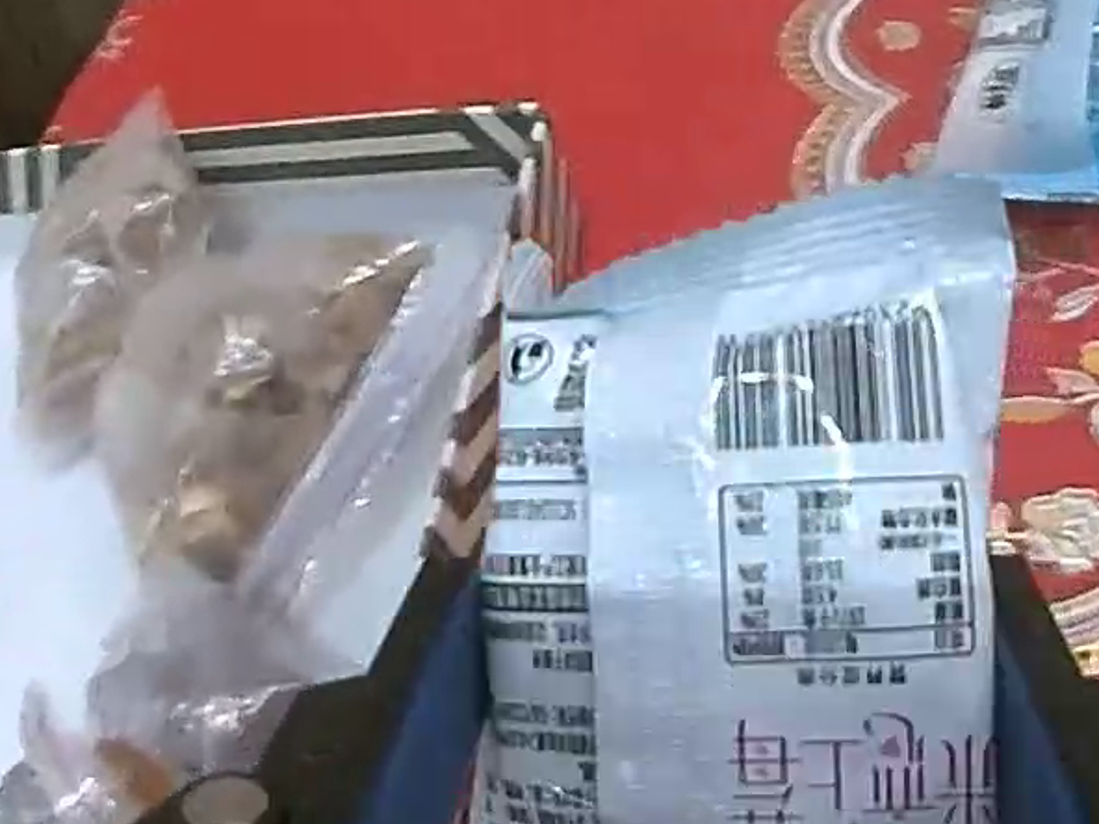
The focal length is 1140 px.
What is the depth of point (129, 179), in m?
0.22
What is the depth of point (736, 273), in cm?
11.7
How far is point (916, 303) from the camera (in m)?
0.11
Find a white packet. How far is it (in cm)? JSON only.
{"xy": [749, 433], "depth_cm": 10.9}
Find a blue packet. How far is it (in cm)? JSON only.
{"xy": [1036, 114], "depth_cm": 21.6}
